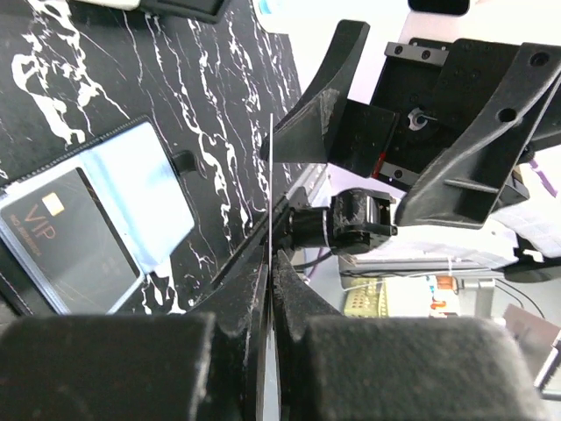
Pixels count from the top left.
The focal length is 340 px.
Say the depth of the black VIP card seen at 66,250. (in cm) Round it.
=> 19 centimetres
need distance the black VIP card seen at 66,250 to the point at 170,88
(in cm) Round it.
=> 18 centimetres
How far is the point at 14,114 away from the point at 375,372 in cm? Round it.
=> 22 centimetres
